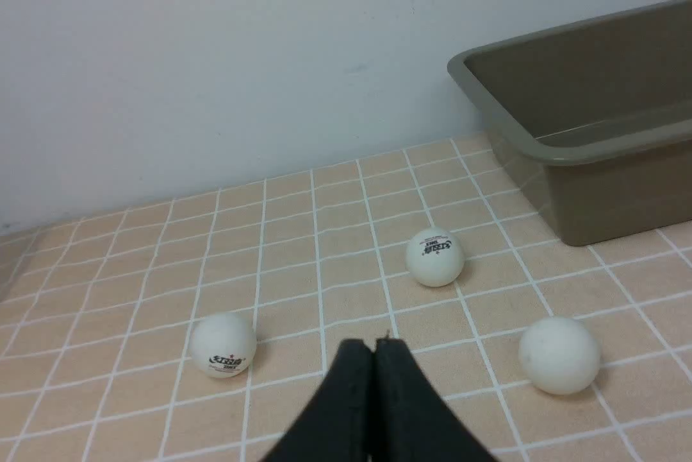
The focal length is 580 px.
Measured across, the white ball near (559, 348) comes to 4.2 cm.
